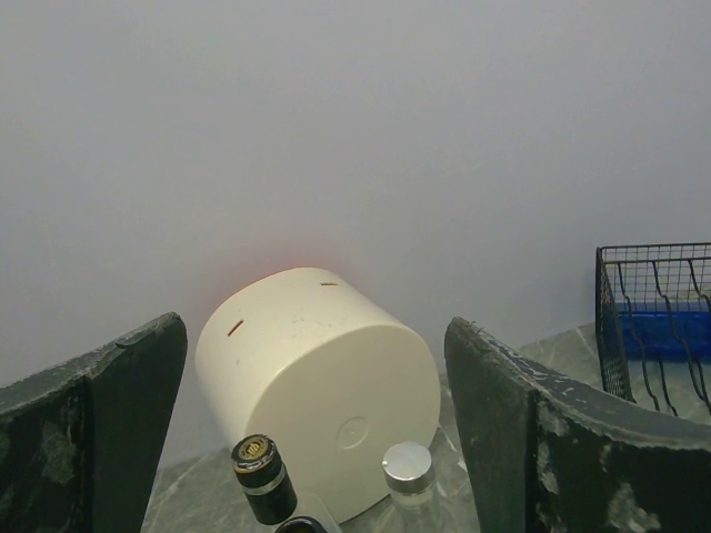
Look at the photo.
> Does a tool sliding straight from the small black-capped bottle seen at (263, 480) to the silver cap seen at (408, 460) move toward the image's right edge?
yes
> To separate the silver cap seen at (408, 460) from the small black-capped bottle seen at (263, 480) by inserting the gripper between them, on which side of the small black-capped bottle seen at (263, 480) does it enter in the image, left or right?
right
